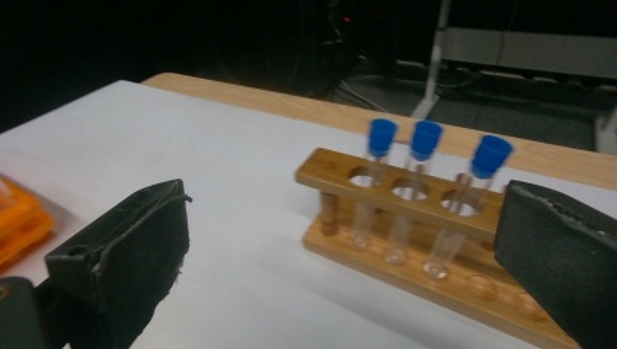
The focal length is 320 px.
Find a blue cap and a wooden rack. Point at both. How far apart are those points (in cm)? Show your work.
Blue cap: pixel (494, 150), depth ≈ 15.6 cm
Wooden rack: pixel (479, 290), depth ≈ 21.7 cm
Gap across the image ≈ 9.5 cm
Depth gap = 21.7 - 15.6 = 6.1 cm
Straight-line distance = sqrt(gap across the image^2 + depth gap^2) = sqrt(9.5^2 + 6.1^2) = 11.3 cm
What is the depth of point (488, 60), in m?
1.480
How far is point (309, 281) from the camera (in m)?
0.248
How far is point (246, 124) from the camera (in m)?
0.445
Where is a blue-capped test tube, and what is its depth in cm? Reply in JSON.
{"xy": [381, 131], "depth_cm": 17.9}
